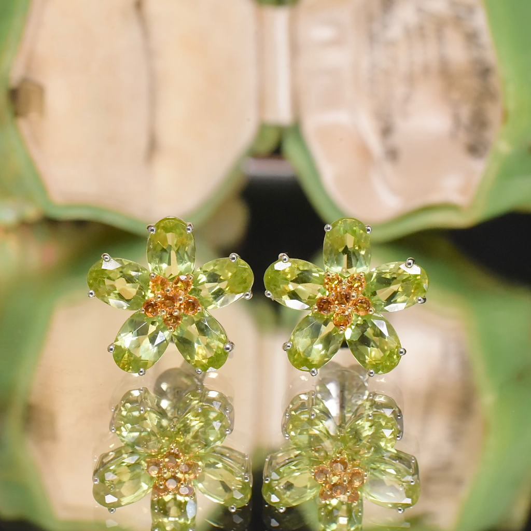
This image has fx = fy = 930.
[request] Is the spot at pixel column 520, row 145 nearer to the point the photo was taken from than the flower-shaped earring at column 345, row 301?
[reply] Nope.
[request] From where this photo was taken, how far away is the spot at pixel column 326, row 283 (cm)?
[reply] 12.4 centimeters.
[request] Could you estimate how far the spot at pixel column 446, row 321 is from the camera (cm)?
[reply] 14.5 centimeters.
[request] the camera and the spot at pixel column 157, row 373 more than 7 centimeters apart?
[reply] Yep.
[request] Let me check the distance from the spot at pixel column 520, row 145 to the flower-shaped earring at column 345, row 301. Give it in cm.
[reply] 5.7 centimeters.
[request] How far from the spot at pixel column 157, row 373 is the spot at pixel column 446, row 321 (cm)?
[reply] 4.6 centimeters.
